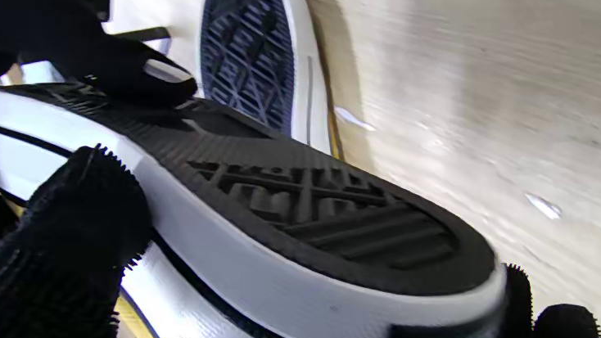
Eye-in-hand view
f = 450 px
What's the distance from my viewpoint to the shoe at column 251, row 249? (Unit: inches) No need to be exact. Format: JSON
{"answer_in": 3}

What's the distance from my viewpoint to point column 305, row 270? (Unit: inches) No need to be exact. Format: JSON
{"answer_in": 3}

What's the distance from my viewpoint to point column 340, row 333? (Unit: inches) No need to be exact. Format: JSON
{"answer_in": 3}

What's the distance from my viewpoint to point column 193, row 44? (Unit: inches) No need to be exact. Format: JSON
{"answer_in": 19}

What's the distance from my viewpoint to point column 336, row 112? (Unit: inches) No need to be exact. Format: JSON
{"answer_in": 13}

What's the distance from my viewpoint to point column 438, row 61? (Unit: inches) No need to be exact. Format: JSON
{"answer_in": 9}

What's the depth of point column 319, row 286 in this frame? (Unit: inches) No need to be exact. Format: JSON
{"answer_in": 3}

